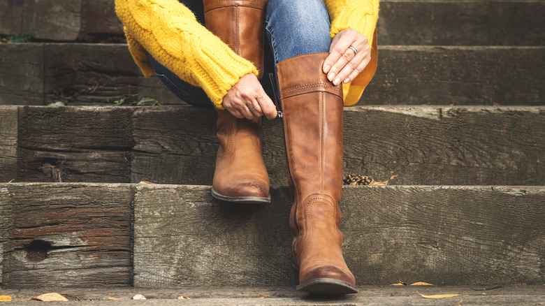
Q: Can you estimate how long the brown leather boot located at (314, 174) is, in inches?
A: 16.8 in.
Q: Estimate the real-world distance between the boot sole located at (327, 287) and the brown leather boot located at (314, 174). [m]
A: 0.205 m.
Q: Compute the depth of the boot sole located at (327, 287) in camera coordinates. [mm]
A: 1024 mm.
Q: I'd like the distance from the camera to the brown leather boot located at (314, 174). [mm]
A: 1121 mm.
